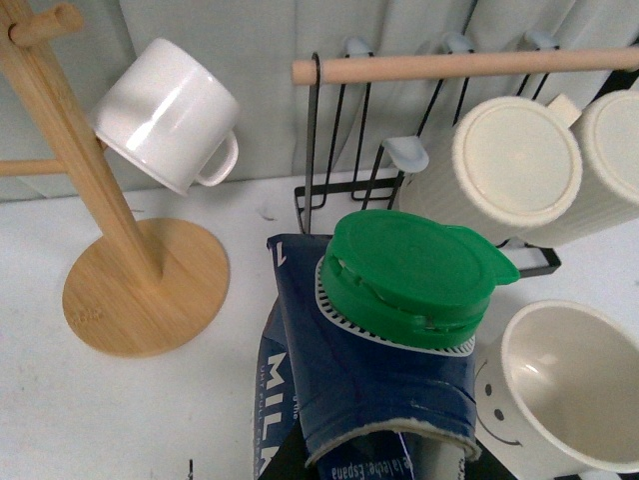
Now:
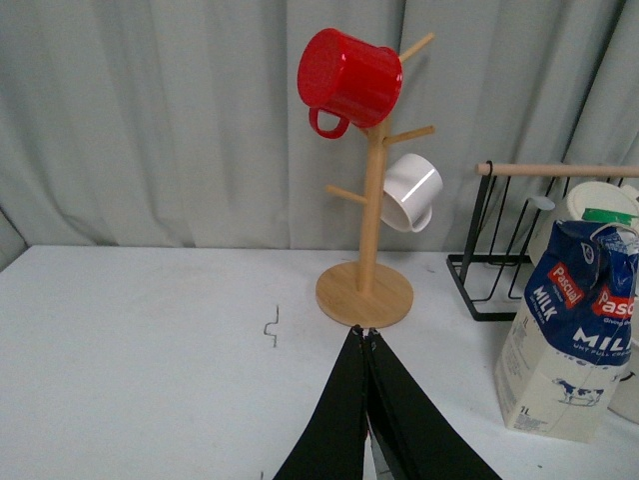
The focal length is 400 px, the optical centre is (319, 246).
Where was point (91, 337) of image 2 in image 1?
out of view
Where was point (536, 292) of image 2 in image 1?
hidden
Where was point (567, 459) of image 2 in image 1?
out of view
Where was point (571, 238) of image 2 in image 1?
hidden
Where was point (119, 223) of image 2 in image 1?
out of view
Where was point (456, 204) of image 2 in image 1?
[293, 115]
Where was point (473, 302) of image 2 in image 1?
hidden
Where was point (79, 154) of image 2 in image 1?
out of view
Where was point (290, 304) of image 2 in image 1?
[21, 323]
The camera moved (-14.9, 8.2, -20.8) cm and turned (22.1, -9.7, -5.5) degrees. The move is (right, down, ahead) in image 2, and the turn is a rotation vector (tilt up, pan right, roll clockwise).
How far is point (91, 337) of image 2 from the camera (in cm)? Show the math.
Match in image 1: out of view, so can't triangulate
Estimated depth ≈ 45.0 cm
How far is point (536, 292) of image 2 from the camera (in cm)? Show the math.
Match in image 1: hidden, so can't triangulate
Estimated depth ≈ 34.3 cm
